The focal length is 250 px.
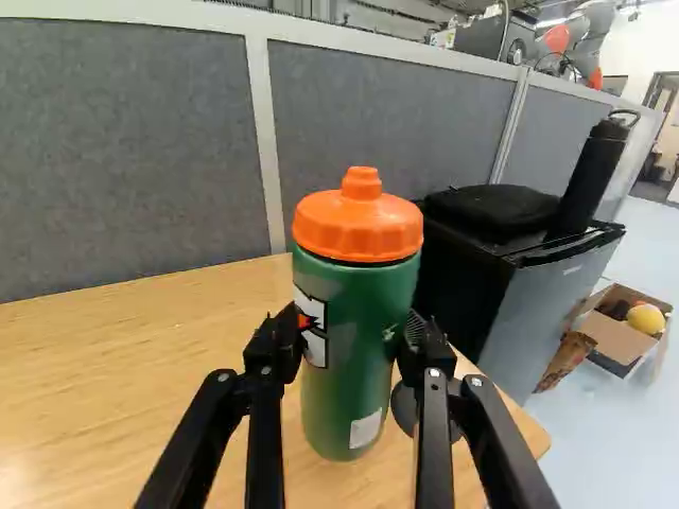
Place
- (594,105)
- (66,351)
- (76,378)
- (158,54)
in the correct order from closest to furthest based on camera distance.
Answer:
(76,378) < (66,351) < (158,54) < (594,105)

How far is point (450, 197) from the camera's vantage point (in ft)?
2.321

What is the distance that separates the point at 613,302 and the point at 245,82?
2086 mm

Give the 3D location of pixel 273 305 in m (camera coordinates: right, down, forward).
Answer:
(-0.144, 0.079, 0.487)

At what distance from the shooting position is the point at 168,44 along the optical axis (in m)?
0.425

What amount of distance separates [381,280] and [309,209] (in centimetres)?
4.6

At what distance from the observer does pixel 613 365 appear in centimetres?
119.7

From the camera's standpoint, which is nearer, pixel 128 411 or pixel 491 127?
pixel 128 411

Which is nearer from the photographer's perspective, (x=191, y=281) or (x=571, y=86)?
(x=191, y=281)

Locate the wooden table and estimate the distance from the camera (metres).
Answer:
(139, 371), 0.348 metres

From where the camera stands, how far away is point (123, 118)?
441mm

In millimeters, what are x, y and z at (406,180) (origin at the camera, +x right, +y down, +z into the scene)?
(183, -264, 795)

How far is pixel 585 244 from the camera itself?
56.8 centimetres

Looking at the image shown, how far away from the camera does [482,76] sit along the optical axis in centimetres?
75.3

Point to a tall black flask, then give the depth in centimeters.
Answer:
[592,175], 55.0 centimeters

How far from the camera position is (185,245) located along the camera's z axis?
583mm

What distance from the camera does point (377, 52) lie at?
588 mm

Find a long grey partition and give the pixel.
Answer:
[139, 160]

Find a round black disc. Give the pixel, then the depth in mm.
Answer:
(405, 407), 317 mm

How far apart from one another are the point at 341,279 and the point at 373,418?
0.120 metres

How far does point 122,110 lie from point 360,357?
1.962ft

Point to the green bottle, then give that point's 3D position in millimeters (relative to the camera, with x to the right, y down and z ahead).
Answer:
[354,386], at (4, 72, 150)
